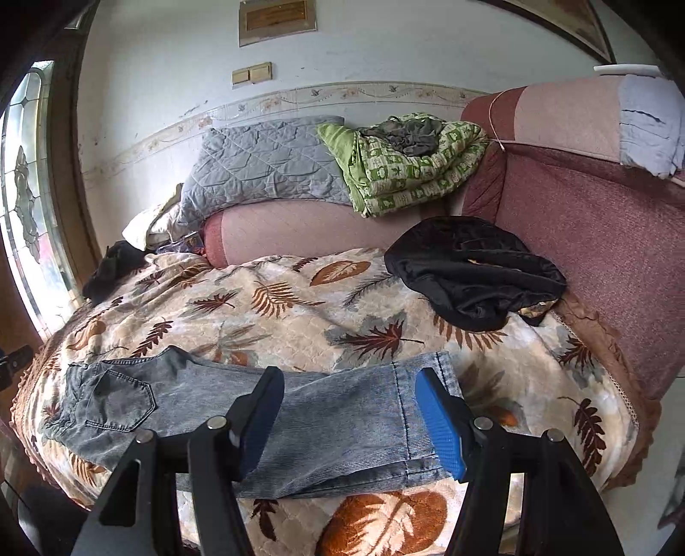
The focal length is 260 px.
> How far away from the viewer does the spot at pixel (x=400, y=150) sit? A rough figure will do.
64 centimeters
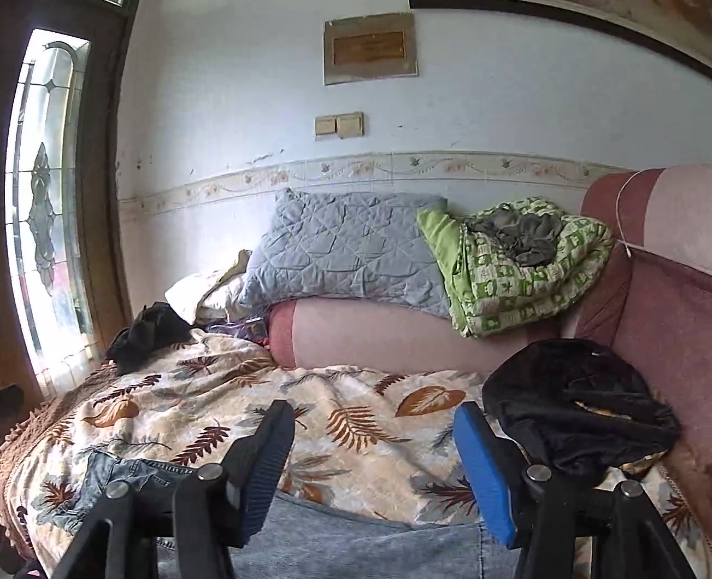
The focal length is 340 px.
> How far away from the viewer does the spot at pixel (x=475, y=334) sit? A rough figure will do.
75 centimeters
